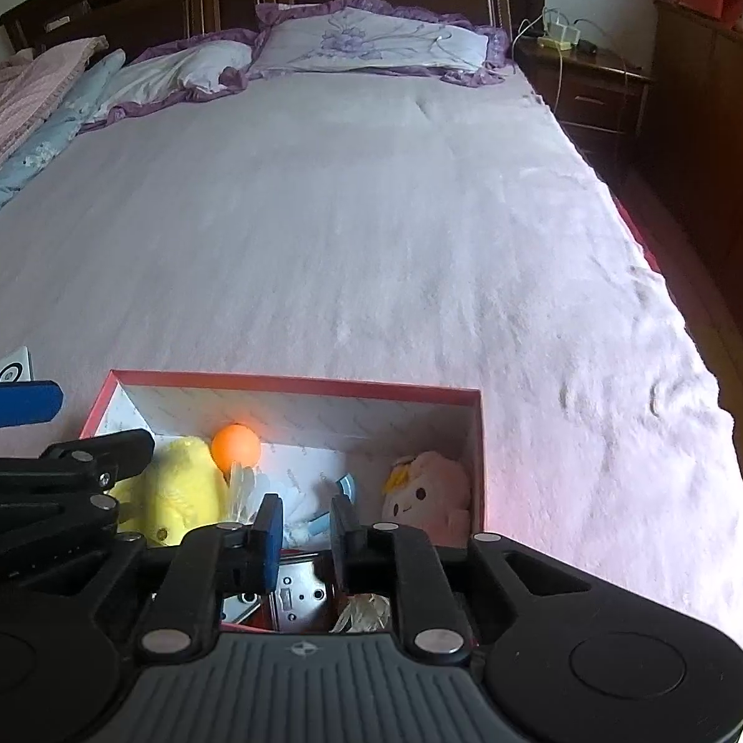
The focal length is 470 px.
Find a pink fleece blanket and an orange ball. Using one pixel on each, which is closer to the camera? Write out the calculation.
Pink fleece blanket: at (20, 101), depth ≈ 96.6 cm
Orange ball: at (235, 443), depth ≈ 36.1 cm
Compare the depths: 36.1 < 96.6
Answer: orange ball
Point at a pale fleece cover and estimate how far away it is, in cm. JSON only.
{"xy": [342, 226], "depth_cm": 58.0}
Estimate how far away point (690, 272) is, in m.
1.069
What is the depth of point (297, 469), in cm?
37.4
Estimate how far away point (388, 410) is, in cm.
32.4
